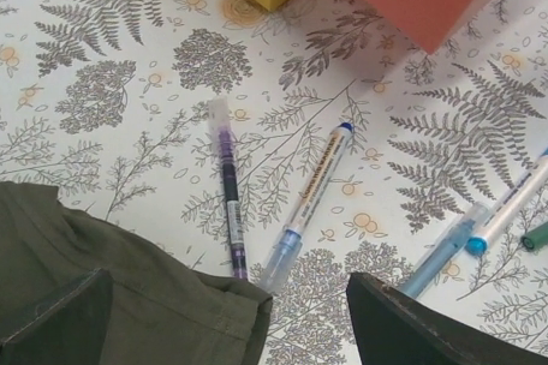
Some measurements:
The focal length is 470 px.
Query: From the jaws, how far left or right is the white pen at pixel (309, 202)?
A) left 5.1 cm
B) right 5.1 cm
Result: B
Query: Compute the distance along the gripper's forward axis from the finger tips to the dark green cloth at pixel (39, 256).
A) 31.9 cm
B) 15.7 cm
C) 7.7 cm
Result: C
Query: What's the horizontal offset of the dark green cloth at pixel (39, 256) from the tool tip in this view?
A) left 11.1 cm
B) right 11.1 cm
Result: A
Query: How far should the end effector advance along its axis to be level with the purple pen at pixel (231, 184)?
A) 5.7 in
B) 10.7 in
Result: A
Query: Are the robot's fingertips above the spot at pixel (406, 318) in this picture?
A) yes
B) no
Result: A
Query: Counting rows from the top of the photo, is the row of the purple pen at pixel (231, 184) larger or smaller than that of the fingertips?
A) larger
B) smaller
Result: B
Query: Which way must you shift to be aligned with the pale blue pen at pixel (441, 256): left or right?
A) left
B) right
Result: B
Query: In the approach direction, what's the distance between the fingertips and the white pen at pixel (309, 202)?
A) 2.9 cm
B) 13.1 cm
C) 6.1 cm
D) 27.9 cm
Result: B
